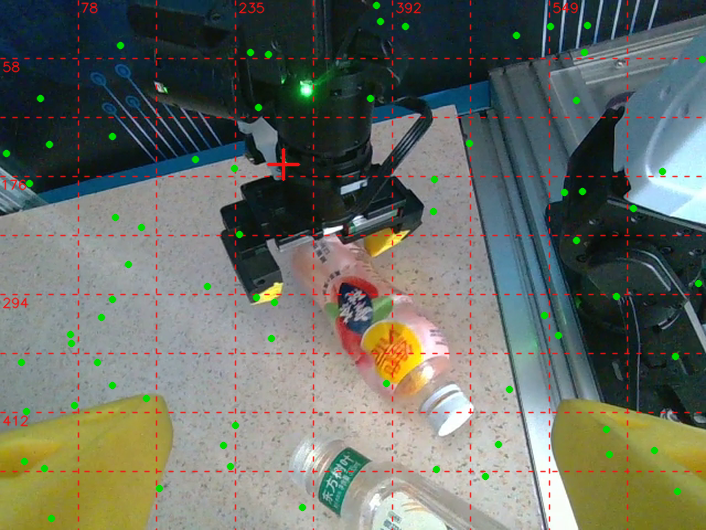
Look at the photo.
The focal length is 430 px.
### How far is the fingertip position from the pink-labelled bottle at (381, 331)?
That's about 0.210 m.

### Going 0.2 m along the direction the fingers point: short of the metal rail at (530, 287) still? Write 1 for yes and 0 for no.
1

